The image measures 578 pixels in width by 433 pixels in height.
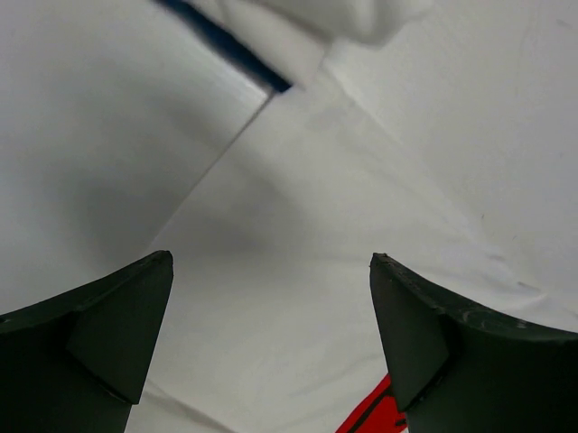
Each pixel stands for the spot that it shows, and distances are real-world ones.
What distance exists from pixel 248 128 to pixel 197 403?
0.209 m

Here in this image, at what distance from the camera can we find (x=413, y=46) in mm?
209

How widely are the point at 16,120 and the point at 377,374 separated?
11.96 inches

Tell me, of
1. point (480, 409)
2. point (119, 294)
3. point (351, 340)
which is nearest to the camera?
point (480, 409)

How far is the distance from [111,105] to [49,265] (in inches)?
4.13

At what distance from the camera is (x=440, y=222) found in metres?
0.254

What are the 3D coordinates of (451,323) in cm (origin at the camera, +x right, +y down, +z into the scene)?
(3.7, 2.3, 7.7)

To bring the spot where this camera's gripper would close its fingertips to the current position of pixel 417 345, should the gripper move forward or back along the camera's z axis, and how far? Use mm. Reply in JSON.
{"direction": "back", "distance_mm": 53}

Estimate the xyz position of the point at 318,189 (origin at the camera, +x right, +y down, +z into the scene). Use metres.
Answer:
(0.023, -0.019, 0.228)

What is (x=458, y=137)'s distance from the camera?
234 millimetres

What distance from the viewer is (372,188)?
0.235 meters

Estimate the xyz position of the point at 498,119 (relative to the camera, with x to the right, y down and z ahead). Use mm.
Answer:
(145, -67, 235)

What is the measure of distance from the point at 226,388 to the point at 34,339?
22.6 centimetres

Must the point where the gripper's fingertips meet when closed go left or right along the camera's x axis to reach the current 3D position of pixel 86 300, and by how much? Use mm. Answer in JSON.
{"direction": "left", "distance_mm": 46}

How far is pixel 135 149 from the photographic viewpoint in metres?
0.200

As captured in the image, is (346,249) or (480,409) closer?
(480,409)

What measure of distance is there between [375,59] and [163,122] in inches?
5.04

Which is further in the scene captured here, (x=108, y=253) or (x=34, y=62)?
(x=108, y=253)

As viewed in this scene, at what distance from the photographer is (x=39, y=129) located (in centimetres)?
18.8

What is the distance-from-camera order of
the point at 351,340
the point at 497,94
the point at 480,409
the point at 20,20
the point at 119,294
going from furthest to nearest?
the point at 351,340 > the point at 497,94 > the point at 20,20 > the point at 119,294 > the point at 480,409

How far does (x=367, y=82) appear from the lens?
0.691 ft

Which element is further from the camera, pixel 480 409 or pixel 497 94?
pixel 497 94

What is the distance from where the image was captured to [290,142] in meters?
0.214

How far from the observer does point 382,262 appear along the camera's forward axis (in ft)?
0.431

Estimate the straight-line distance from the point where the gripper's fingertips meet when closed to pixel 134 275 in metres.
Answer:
0.055

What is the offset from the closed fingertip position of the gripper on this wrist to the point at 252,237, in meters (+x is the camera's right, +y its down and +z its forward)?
(-0.014, -0.005, 0.082)

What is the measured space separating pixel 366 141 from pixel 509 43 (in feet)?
0.355
